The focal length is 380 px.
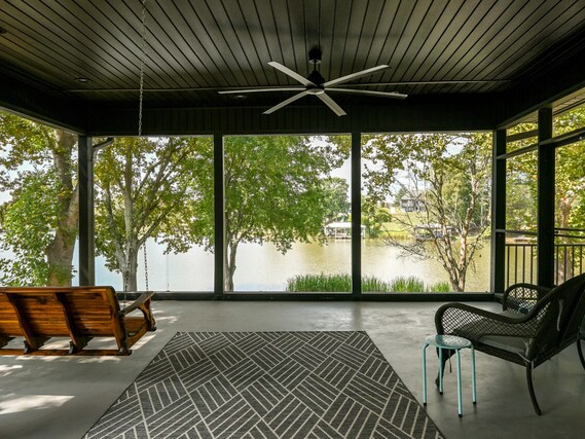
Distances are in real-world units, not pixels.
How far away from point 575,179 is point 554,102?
123 centimetres

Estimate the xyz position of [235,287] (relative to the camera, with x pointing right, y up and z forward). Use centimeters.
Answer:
(-100, -120, 671)

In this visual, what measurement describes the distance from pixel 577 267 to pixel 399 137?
3312 mm

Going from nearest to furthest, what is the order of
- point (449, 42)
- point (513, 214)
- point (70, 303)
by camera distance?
point (70, 303) < point (449, 42) < point (513, 214)

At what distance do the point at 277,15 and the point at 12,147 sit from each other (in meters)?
5.44

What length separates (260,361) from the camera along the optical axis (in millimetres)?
3692

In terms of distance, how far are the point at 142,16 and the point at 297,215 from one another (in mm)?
3949

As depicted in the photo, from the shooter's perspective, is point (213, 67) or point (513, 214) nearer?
point (213, 67)

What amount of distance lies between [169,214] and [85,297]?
4.65 meters

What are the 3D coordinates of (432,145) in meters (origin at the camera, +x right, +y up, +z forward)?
(2.42, 1.28, 6.53)

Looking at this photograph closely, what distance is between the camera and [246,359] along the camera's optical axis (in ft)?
12.3

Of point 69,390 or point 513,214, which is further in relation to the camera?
point 513,214

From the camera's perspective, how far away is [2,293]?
2.63 metres

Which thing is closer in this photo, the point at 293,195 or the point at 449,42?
the point at 449,42

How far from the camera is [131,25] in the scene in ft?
12.0

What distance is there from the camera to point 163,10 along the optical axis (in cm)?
338

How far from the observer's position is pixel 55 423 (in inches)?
102

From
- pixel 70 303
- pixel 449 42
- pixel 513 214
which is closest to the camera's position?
pixel 70 303

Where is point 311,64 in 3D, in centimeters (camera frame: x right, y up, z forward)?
(23, 189, 461)

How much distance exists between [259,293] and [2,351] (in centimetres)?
408

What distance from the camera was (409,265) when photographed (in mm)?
6521

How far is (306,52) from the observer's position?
4.28 m

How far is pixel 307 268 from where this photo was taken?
6.62m
